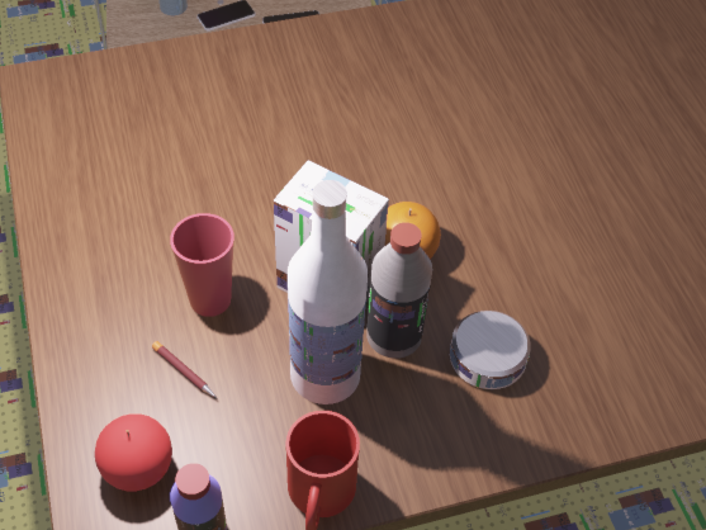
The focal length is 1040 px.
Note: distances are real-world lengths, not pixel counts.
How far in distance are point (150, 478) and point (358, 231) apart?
31.8cm

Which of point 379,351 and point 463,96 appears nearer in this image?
point 379,351

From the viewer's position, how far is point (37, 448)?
210.1 centimetres

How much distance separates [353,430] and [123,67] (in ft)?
2.21

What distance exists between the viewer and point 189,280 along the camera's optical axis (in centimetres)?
111.5

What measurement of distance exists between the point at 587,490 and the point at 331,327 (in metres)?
1.26

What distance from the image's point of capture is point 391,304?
3.510ft

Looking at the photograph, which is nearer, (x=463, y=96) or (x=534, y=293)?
(x=534, y=293)

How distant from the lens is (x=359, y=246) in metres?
1.07

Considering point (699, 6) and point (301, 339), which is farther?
point (699, 6)

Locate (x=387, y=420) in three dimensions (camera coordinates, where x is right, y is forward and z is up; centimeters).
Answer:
(3.6, 110.4, -16.4)

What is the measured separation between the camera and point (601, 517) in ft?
6.74

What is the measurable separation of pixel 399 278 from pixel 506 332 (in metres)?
0.16

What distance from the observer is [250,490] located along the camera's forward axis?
105.1cm

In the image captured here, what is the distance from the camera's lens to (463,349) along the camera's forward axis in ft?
3.67

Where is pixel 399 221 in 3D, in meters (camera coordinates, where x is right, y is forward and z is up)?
(0.053, 1.177, 0.049)

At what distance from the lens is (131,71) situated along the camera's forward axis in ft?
4.62
